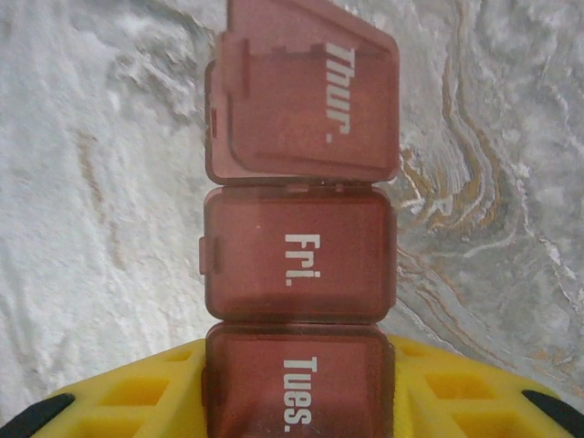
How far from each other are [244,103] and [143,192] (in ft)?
0.566

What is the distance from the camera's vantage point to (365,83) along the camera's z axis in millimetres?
73

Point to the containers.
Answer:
(299, 265)

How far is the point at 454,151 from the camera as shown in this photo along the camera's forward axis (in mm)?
153

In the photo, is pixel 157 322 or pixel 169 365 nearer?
pixel 169 365

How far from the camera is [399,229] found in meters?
0.155

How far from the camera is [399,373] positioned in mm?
70

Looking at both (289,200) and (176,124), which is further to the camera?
(176,124)

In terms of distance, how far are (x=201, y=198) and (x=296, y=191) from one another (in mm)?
141

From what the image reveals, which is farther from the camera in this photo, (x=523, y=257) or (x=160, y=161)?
(x=160, y=161)

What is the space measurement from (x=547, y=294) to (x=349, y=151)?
0.349 ft

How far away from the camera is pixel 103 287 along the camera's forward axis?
8.69 inches

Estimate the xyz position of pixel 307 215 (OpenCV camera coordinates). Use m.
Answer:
(0.003, -0.001, 0.073)

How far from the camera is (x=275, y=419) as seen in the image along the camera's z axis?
0.236 ft

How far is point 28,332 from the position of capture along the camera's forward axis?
0.241m

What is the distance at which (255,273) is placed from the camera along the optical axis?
0.074 meters

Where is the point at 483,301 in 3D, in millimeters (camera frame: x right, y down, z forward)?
(73, 32, 136)

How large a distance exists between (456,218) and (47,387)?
0.257m
